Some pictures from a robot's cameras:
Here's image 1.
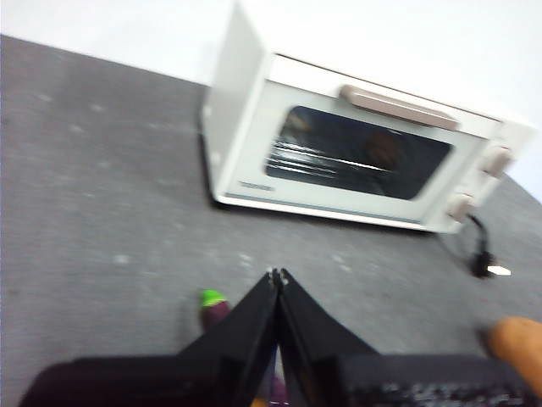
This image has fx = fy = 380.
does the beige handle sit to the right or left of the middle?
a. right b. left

a

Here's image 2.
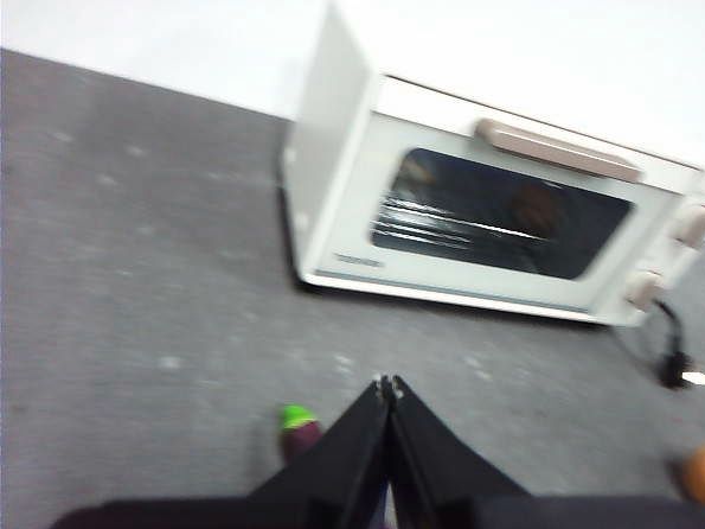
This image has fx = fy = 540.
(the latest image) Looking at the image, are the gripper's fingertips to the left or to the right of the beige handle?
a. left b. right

a

